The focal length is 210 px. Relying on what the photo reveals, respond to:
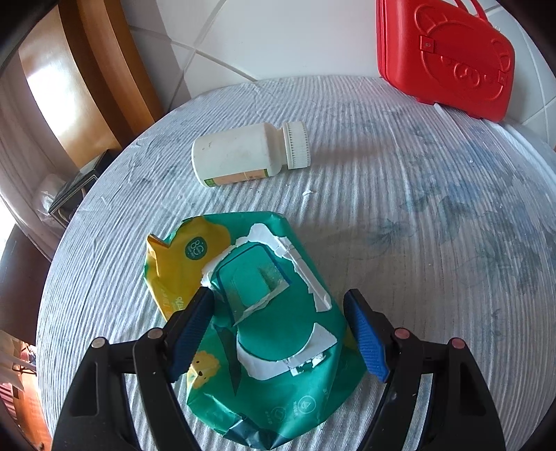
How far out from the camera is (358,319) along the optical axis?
0.300 feet

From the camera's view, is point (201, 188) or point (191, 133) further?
point (191, 133)

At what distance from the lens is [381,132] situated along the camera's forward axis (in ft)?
0.73

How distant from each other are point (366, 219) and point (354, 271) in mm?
46

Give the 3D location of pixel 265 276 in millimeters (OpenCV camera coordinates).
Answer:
(-6, 21, 108)

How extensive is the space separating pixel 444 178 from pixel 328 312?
19.2cm

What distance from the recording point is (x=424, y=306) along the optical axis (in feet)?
0.37

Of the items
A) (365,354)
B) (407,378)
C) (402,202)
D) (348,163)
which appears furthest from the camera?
(348,163)

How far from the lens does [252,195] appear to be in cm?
19.1

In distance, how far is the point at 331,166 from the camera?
0.20 metres

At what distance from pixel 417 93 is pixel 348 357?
403mm

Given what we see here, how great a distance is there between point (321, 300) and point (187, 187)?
190 mm

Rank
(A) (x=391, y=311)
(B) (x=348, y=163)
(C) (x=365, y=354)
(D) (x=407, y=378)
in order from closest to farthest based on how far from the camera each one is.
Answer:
(D) (x=407, y=378), (C) (x=365, y=354), (A) (x=391, y=311), (B) (x=348, y=163)

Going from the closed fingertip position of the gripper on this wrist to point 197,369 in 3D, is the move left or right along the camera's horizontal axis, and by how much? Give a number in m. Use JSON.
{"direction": "left", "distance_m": 0.041}

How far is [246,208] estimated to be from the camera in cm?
18.4

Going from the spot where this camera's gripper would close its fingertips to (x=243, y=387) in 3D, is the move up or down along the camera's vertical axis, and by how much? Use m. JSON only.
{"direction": "down", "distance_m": 0.043}

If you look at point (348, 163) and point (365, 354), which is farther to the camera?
point (348, 163)

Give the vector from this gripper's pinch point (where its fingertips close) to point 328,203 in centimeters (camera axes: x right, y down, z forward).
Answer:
(4.3, -6.1, 4.2)

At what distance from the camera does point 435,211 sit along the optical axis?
149 millimetres

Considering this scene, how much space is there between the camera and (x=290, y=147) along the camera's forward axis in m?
0.17

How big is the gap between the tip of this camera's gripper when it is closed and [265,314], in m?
0.03

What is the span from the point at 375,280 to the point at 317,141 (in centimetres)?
16.8

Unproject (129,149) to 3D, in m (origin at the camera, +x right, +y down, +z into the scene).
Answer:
(-0.309, -0.181, 0.342)

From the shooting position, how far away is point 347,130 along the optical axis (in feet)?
0.76

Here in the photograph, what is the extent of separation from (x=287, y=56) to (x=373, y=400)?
58.8 centimetres

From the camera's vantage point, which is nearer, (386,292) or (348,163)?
(386,292)

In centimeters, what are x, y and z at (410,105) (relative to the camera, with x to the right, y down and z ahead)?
(23.2, -22.6, 26.6)
